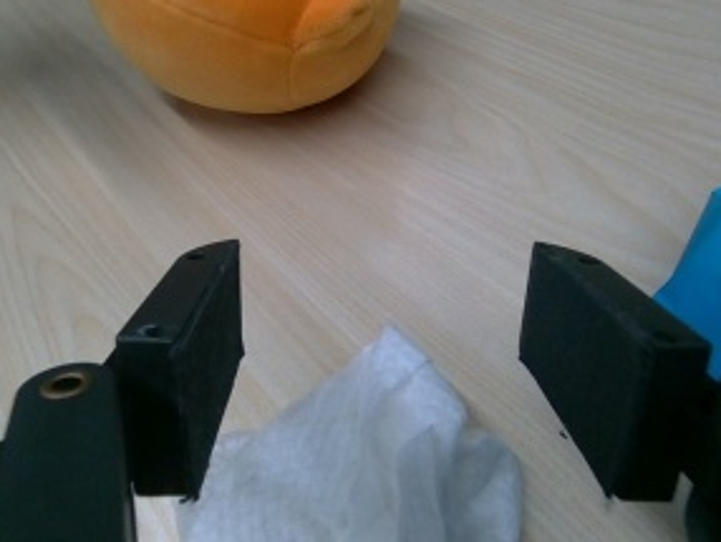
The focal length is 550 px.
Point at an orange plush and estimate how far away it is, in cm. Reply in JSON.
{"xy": [250, 18], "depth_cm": 20.3}
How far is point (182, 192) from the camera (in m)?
0.24
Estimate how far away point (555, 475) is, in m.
0.15
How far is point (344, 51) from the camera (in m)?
0.22
